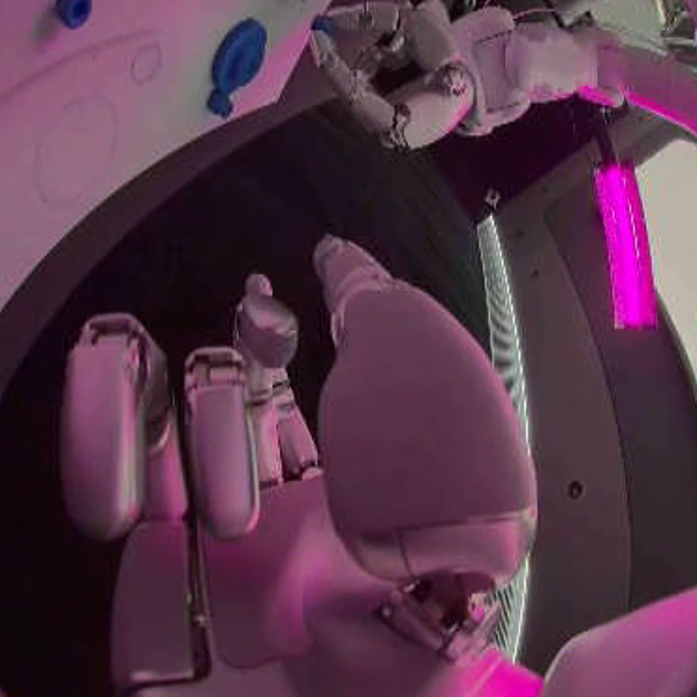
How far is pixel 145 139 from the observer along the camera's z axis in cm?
13.2

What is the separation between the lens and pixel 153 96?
0.359ft

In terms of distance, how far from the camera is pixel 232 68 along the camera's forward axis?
5.90 inches

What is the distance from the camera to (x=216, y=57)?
0.437ft

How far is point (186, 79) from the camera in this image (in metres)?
0.127

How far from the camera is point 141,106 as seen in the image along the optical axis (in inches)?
4.17

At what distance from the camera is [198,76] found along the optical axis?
13.4 cm
